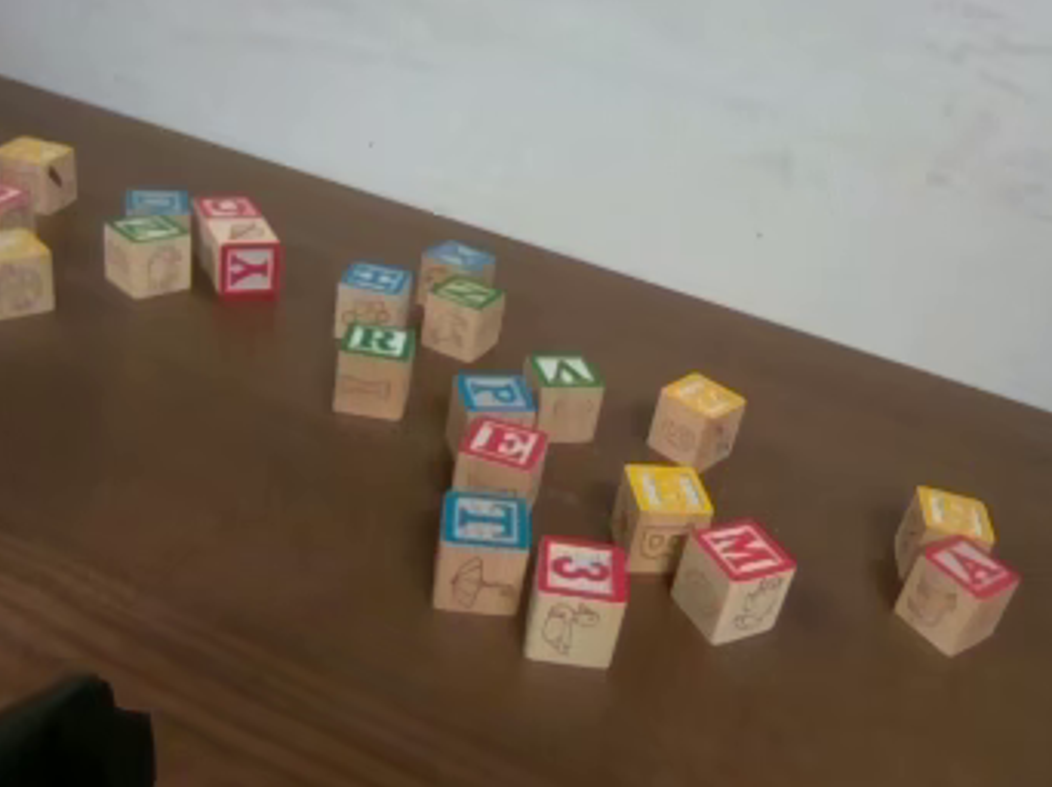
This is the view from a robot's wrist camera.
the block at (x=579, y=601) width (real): 3cm
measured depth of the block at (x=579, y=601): 33cm
